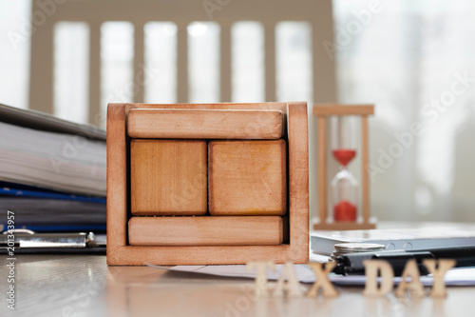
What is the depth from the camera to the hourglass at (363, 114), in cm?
118.1
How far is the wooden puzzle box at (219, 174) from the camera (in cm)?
63.4
